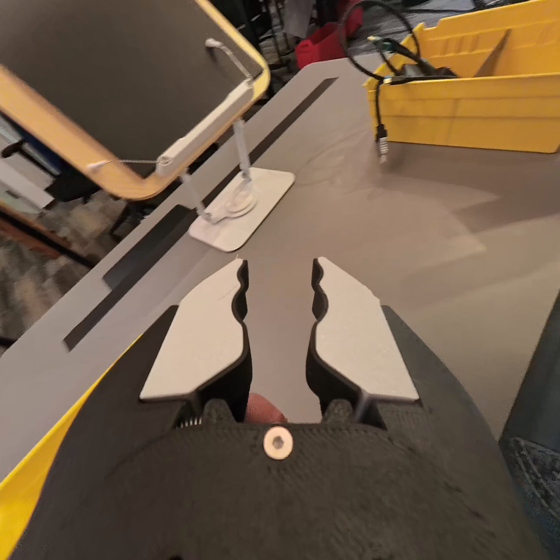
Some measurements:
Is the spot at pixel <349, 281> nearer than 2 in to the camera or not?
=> no
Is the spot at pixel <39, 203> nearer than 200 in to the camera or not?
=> yes
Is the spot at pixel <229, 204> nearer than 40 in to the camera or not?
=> yes
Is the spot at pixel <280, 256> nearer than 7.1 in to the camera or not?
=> no
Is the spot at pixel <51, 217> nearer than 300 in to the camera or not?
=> yes
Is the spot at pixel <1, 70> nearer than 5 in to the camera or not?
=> no
